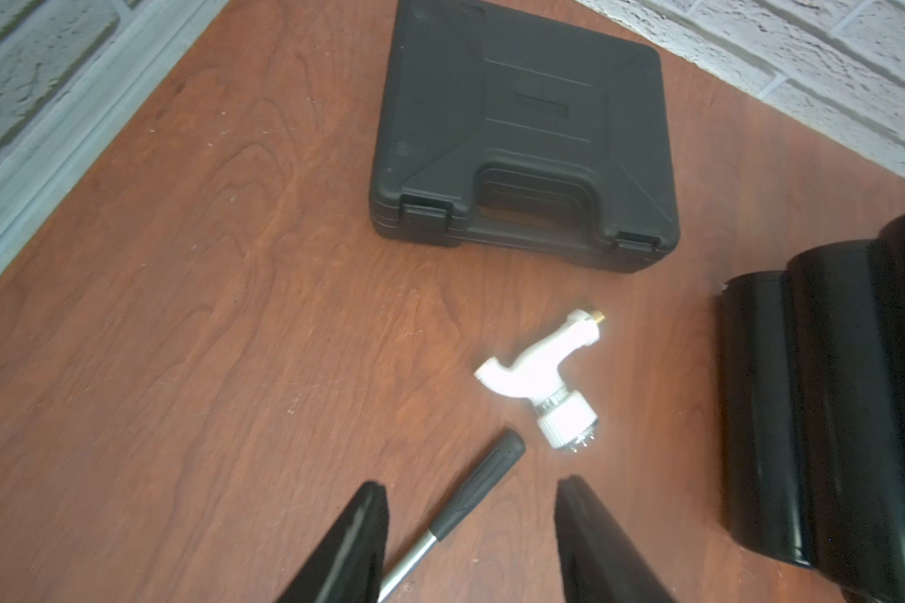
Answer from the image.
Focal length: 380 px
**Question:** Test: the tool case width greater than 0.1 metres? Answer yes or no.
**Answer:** yes

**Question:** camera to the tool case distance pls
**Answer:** approximately 0.271 metres

